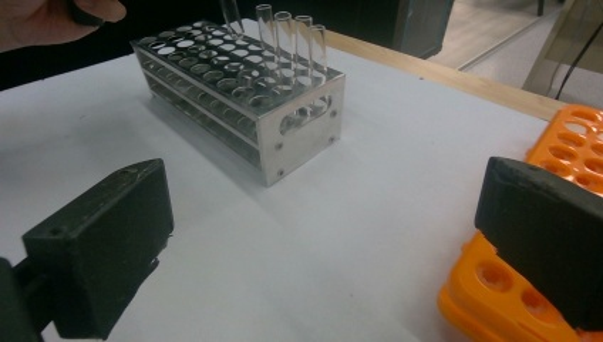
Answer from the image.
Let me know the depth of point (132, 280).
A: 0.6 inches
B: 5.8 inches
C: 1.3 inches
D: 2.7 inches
D
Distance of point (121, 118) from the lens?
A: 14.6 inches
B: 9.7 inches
A
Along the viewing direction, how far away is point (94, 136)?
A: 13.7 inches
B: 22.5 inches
A
